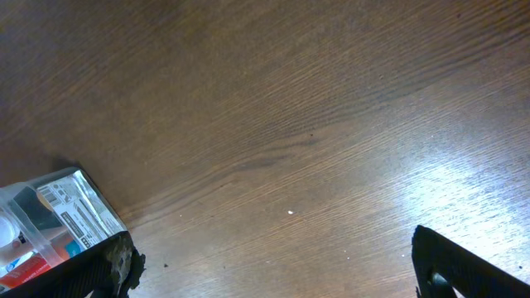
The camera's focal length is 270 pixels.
**Measure the sideways offset of the white cap at pixel 12,227 from the jaws. (Unit: meters)**
0.220 meters to the left.

**Tell me whether the jaws would still fall short of the white cap at pixel 12,227 once pushed 0.08 meters along their axis. True or false?**
True.

